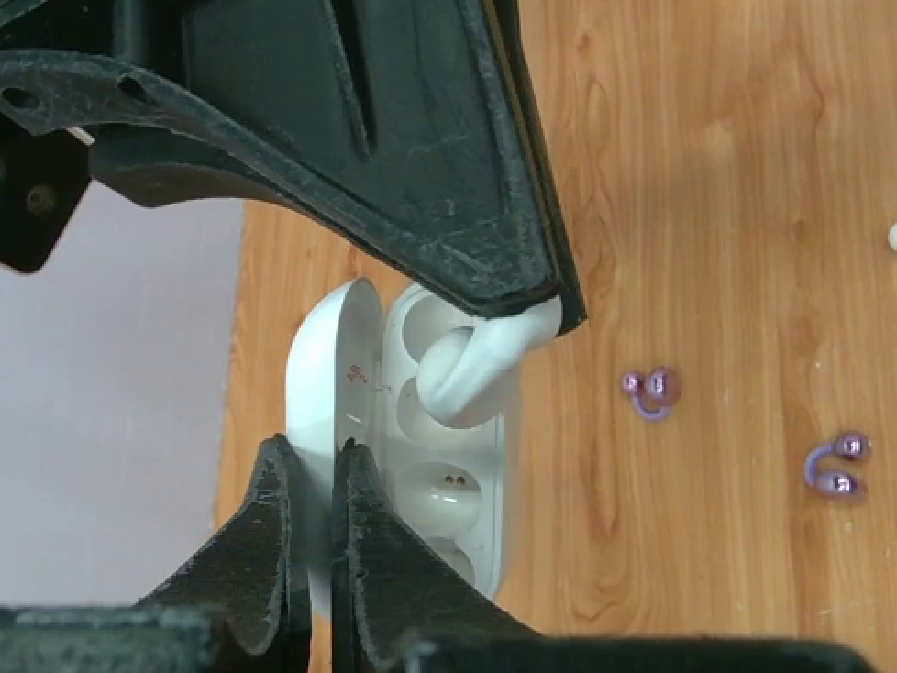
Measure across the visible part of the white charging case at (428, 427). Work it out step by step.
Physical size ~ 4.8 cm
Edge pixels: (292, 348), (514, 477)
Size in pixels = sqrt((514 - 292)**2 + (477 - 348)**2) = 257 px
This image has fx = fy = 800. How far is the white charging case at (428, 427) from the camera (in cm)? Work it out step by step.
Depth = focal length * physical size / size in pixels = 800 * 4.8 / 257 = 14.9 cm
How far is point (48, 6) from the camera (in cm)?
14.8
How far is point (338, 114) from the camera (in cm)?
13.1
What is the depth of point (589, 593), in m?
0.399
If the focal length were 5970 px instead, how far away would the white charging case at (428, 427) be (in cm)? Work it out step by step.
Depth = focal length * physical size / size in pixels = 5970 * 4.8 / 257 = 111.5 cm
